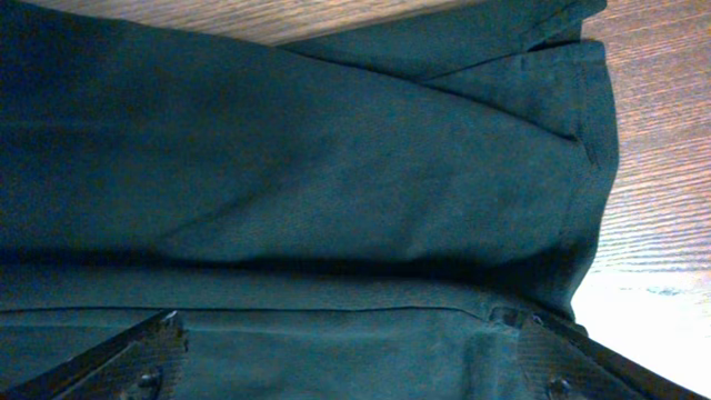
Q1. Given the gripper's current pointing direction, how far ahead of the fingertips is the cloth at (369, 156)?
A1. about 12.5 cm

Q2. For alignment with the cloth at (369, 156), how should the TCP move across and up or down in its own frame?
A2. right 0.9 cm; up 0.8 cm

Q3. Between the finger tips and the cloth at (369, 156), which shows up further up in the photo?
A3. the cloth at (369, 156)

